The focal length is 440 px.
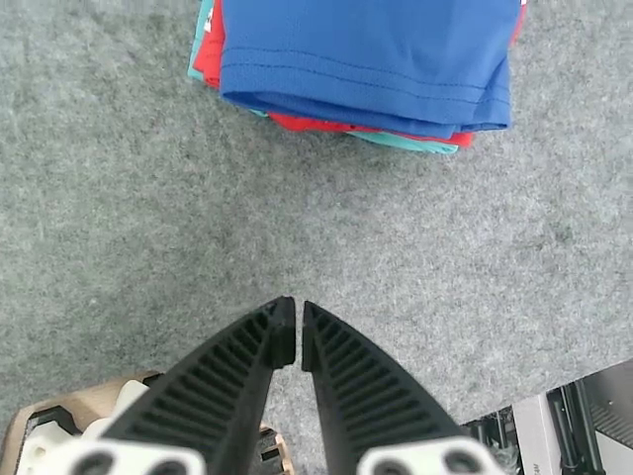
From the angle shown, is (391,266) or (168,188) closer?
(168,188)

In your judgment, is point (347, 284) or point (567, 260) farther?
point (567, 260)

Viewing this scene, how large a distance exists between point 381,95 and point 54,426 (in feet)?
0.743

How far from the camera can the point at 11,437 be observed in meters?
0.223

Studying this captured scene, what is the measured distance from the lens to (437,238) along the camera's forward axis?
0.274m

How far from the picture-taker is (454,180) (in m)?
0.273

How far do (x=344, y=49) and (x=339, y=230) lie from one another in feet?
0.335

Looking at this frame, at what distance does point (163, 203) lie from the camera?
231 mm

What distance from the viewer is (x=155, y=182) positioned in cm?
23.0

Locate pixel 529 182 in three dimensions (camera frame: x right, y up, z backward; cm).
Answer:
(13.0, 3.5, -28.7)

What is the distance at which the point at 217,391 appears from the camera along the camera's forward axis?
9.2 centimetres

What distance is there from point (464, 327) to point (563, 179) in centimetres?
11.6

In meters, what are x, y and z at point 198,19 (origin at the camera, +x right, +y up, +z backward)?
(-0.065, 0.111, -0.227)

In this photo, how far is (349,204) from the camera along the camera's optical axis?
25.7 cm

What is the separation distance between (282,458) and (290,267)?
4.40 inches

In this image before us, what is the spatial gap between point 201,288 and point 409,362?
0.440 ft

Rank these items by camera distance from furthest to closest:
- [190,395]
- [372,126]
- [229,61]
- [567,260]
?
[567,260]
[372,126]
[229,61]
[190,395]

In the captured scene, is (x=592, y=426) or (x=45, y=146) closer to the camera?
(x=45, y=146)

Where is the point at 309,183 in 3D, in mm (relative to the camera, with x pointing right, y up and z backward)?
(-10, 31, -250)

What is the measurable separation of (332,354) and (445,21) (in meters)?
0.159

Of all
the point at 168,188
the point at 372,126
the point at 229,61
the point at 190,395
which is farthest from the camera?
the point at 168,188

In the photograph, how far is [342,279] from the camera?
26.0 cm

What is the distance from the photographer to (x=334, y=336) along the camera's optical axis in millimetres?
116
